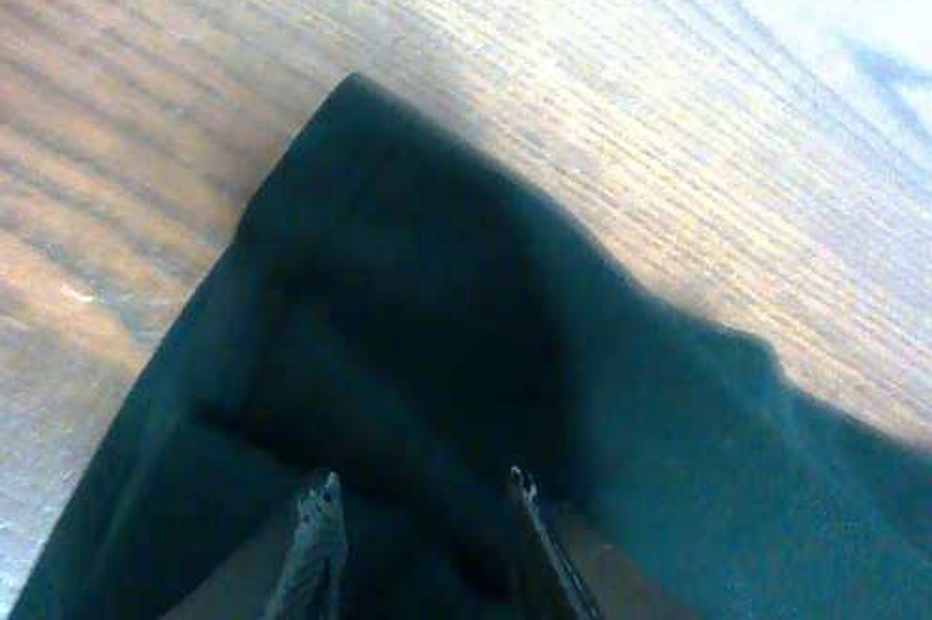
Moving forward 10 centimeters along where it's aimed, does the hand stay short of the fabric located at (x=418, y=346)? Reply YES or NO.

NO

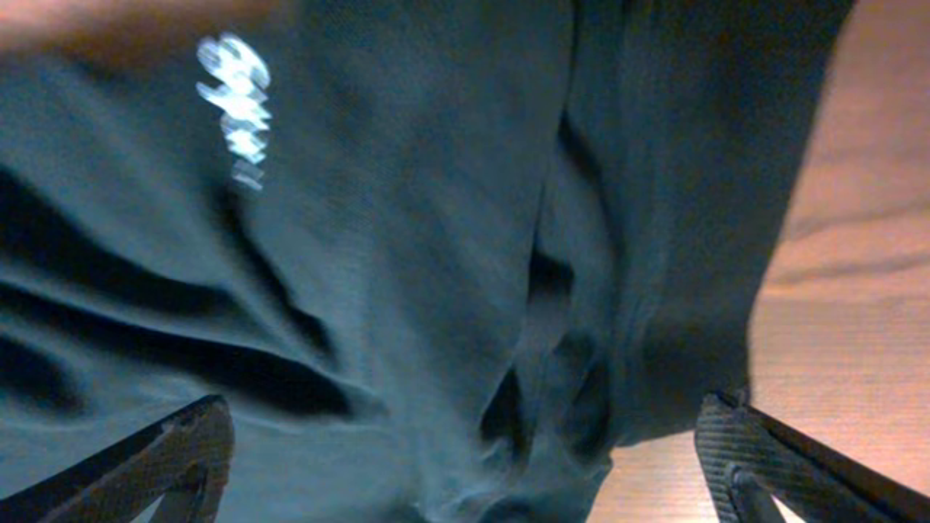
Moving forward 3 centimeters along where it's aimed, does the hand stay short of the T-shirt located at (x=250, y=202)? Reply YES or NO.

YES

